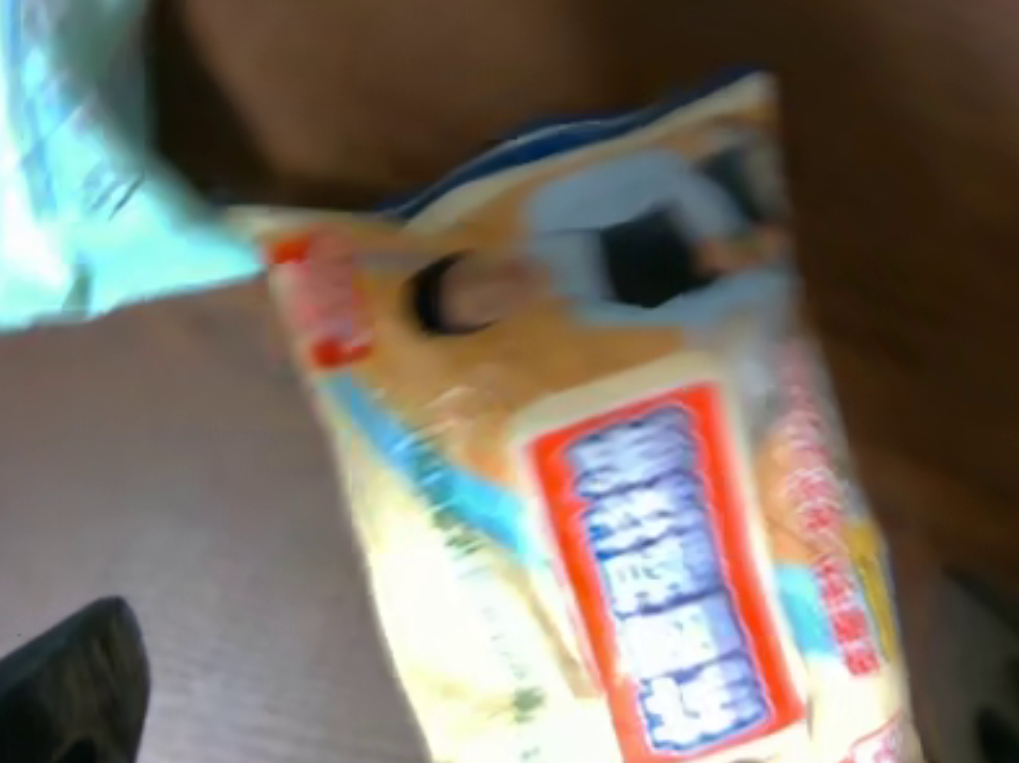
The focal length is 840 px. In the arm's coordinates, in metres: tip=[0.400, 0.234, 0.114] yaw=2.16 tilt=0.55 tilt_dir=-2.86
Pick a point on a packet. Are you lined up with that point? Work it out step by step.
Packet: pixel (55, 228)
Where the gripper would land: (425, 532)
Gap right in the picture ≈ -0.078 m
Gap up in the picture ≈ 0.065 m
Picture right, in the arm's axes = (cos(yaw), sin(yaw)) = (cos(2.16), sin(2.16)) = (-0.556, 0.831)
Picture up, in the arm's axes = (-sin(yaw), cos(yaw)) = (-0.831, -0.556)
Move = gap right · picture right + gap up · picture up = -0.078 · (-0.556, 0.831) + 0.065 · (-0.831, -0.556) = (-0.011, -0.101) m
Goal = tip + move = (0.400, 0.234) + (-0.011, -0.101) = (0.389, 0.133) m
Distance to move = √((-0.011)² + (-0.101)²) = 0.102 m
Lined up (within 0.02 m)? 0.102 ≥ 0.02, so no
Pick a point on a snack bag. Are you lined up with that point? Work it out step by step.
Snack bag: pixel (492, 358)
Where the gripper would land: (425, 532)
Gap right in the picture ≈ 0.007 m
Gap up in the picture ≈ 0.040 m
Picture right, in the arm's axes = (cos(yaw), sin(yaw)) = (cos(2.16), sin(2.16)) = (-0.556, 0.831)
Picture up, in the arm's axes = (-sin(yaw), cos(yaw)) = (-0.831, -0.556)
Move = gap right · picture right + gap up · picture up = 0.007 · (-0.556, 0.831) + 0.040 · (-0.831, -0.556) = (-0.037, -0.016) m
Goal = tip + move = (0.400, 0.234) + (-0.037, -0.016) = (0.363, 0.218) m
Distance to move = √((-0.037)² + (-0.016)²) = 0.040 m
Lined up (within 0.02 m)? 0.040 ≥ 0.02, so no
